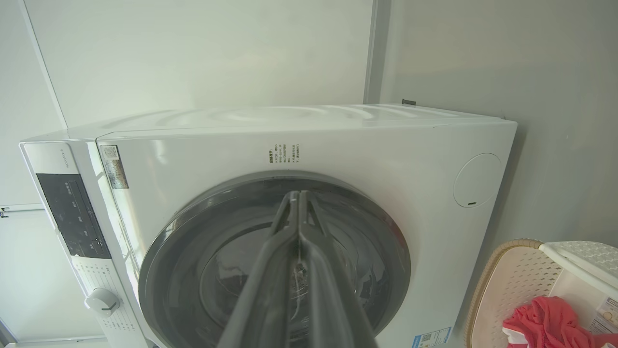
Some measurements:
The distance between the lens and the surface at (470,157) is 32 centimeters.
